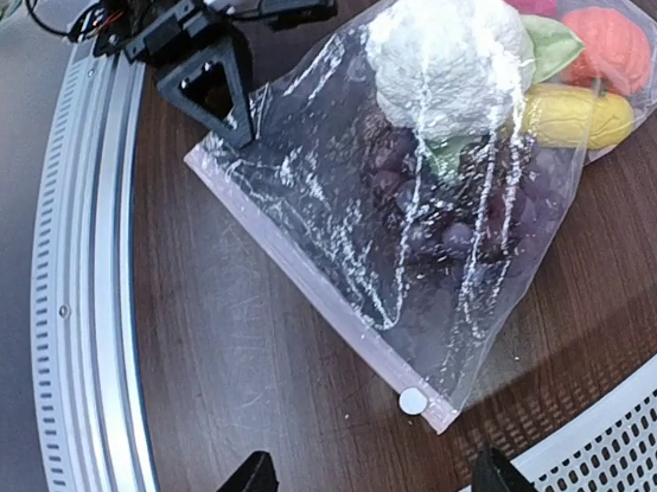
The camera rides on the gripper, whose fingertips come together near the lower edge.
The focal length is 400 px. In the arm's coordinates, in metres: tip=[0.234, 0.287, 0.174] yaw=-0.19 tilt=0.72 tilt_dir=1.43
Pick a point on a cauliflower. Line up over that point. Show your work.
Cauliflower: pixel (450, 49)
Spot straight below the gripper: (384, 417)
Error right in the image ≈ 0.043 m
Error up in the image ≈ 0.195 m
Image right, in the arm's axes = (cos(yaw), sin(yaw)) = (cos(-0.19), sin(-0.19)) = (0.982, -0.189)
Image up, in the arm's axes = (-sin(yaw), cos(yaw)) = (0.189, 0.982)
Move = error right × image right + error up × image up = 0.043 × (0.982, -0.189) + 0.195 × (0.189, 0.982) = (0.079, 0.183) m
Goal = tip + move = (0.234, 0.287) + (0.079, 0.183) = (0.313, 0.470) m
Distance to move = √(0.079² + 0.183²) = 0.199 m
Lined up before the move (within 0.02 m)? 0.199 ≥ 0.02, so no
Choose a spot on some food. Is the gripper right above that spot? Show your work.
Food: pixel (616, 55)
Spot straight below the gripper: (384, 417)
Error right in the image ≈ 0.164 m
Error up in the image ≈ 0.215 m
Image right, in the arm's axes = (cos(yaw), sin(yaw)) = (cos(-0.19), sin(-0.19)) = (0.982, -0.189)
Image up, in the arm's axes = (-sin(yaw), cos(yaw)) = (0.189, 0.982)
Move = error right × image right + error up × image up = 0.164 × (0.982, -0.189) + 0.215 × (0.189, 0.982) = (0.202, 0.180) m
Goal = tip + move = (0.234, 0.287) + (0.202, 0.180) = (0.436, 0.467) m
Distance to move = √(0.202² + 0.180²) = 0.271 m
Lined up (within 0.02 m)? 0.271 ≥ 0.02, so no
